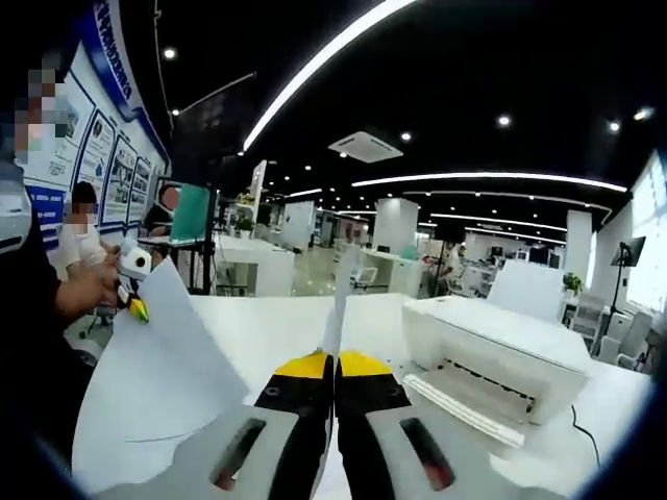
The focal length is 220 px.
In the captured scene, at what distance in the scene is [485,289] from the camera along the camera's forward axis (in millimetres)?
3515

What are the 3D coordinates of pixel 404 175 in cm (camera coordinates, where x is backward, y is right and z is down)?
(-443.6, 159.2, -171.6)

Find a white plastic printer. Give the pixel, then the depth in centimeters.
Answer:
(500,349), 23.6 centimeters

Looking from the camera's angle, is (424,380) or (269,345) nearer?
(424,380)

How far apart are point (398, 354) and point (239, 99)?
1013 mm

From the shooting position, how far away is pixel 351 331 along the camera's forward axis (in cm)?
59.6

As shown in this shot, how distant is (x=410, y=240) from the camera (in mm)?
5248

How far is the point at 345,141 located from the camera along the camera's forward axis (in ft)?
10.153

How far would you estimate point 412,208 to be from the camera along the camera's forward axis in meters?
5.272

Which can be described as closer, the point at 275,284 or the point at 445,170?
the point at 275,284

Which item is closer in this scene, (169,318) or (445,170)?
(169,318)

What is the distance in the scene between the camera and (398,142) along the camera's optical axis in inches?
119.94

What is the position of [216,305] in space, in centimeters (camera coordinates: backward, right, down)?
(-59.2, -35.5, 16.0)

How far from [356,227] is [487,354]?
207.33 inches

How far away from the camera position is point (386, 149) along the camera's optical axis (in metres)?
3.129

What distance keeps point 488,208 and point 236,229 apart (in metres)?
5.750

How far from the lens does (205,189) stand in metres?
0.862

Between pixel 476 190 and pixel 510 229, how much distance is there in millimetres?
1570
